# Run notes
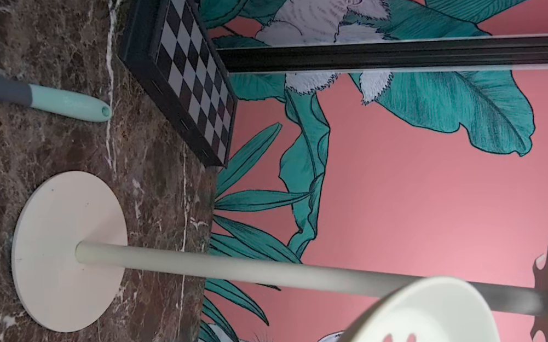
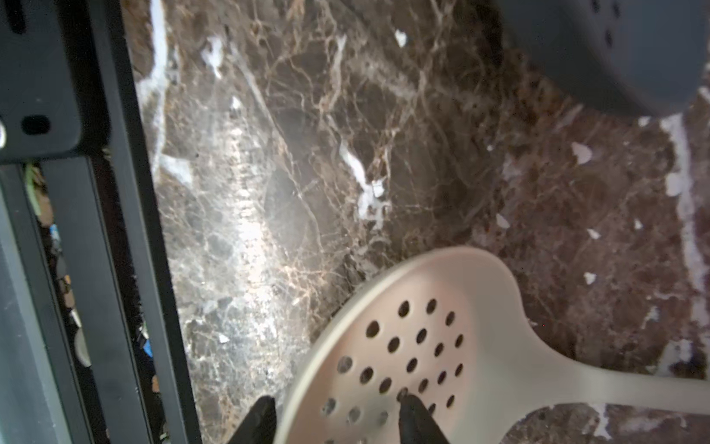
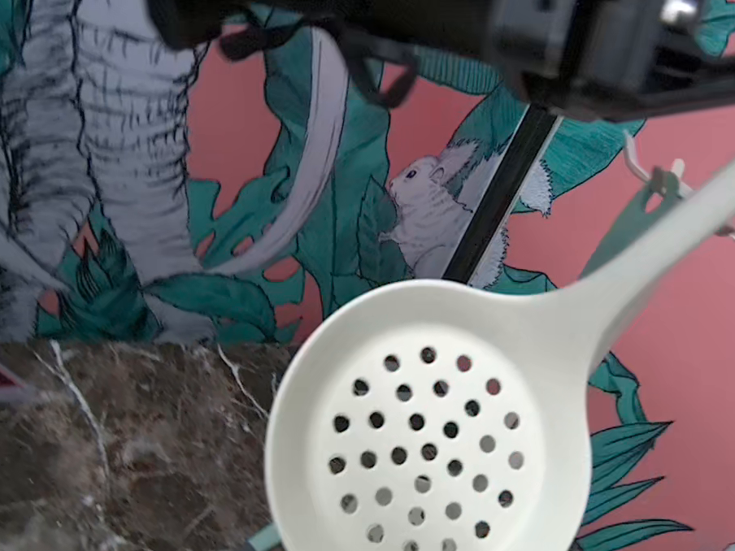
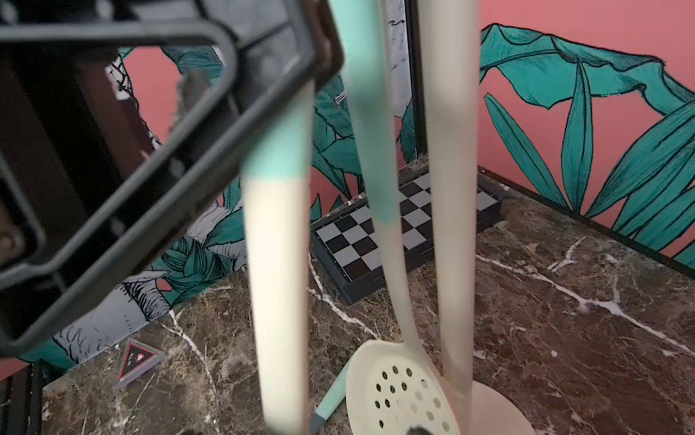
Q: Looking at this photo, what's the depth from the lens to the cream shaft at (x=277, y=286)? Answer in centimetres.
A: 8
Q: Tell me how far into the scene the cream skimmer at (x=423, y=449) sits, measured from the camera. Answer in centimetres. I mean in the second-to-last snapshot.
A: 17
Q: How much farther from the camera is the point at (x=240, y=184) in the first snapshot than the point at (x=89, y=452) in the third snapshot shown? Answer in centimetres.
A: 23
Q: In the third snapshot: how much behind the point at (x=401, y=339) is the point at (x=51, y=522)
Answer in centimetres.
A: 25
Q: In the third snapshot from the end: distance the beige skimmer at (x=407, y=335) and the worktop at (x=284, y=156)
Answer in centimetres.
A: 7
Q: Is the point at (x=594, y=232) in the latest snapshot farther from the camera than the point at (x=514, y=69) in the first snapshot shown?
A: no
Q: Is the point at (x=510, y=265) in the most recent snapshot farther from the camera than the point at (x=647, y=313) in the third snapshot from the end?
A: yes
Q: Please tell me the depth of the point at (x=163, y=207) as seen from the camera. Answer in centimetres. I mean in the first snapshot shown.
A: 50
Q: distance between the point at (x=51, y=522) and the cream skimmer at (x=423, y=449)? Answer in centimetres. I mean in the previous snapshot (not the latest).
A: 38
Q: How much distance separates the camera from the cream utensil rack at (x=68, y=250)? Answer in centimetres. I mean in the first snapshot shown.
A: 33
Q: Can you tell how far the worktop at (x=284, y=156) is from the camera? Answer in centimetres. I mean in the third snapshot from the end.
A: 11
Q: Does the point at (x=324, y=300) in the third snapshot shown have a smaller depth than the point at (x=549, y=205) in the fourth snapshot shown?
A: no
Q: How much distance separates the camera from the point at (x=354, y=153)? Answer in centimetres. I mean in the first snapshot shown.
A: 69
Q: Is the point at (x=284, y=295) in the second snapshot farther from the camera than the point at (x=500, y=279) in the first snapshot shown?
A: no
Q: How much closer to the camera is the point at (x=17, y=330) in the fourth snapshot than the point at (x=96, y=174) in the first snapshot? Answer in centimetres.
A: 31
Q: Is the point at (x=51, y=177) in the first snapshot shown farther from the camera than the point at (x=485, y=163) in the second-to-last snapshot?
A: no
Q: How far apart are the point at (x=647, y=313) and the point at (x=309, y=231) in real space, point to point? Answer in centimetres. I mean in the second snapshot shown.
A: 14
